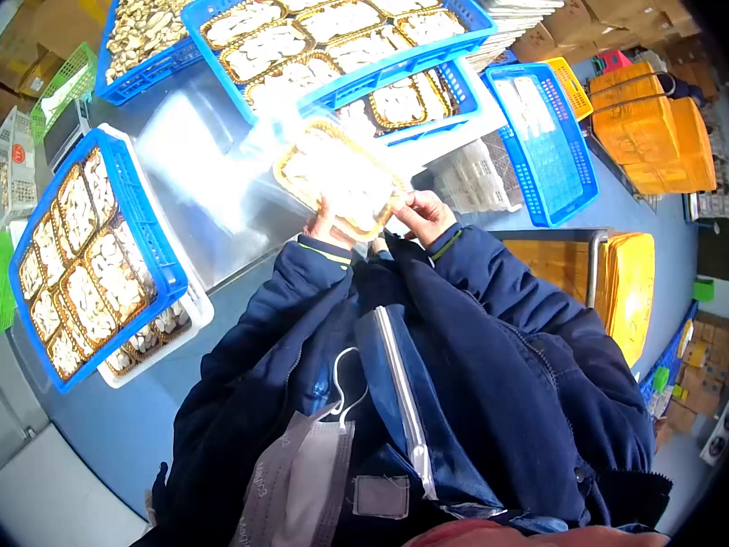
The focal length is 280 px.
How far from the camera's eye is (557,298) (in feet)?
1.018

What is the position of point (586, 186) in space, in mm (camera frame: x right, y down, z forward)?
(981, -360, 897)

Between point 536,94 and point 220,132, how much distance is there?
114.9cm

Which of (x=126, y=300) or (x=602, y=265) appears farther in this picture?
(x=602, y=265)

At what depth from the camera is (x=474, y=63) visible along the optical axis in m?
0.943

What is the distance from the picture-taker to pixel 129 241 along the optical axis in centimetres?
39.8

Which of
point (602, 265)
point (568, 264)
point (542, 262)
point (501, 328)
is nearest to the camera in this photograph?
point (501, 328)

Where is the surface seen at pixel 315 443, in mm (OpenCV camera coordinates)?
(-30, 112, 159)

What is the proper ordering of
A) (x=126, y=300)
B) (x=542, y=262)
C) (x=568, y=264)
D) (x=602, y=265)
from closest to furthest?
1. (x=126, y=300)
2. (x=602, y=265)
3. (x=568, y=264)
4. (x=542, y=262)

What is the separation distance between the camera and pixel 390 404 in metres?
0.174

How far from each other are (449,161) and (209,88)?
0.966 meters

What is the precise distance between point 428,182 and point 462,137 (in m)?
0.804

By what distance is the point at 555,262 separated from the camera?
911 millimetres

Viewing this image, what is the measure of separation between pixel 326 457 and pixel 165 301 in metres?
0.392

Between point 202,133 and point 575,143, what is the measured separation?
1332mm

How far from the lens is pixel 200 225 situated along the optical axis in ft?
1.804

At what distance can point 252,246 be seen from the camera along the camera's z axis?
58.2 centimetres

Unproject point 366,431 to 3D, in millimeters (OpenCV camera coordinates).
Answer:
(4, 107, 168)

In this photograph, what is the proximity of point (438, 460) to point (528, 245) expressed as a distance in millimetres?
1103

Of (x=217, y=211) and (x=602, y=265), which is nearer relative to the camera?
(x=217, y=211)

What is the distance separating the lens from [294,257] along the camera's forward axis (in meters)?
0.379

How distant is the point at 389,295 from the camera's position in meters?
0.406
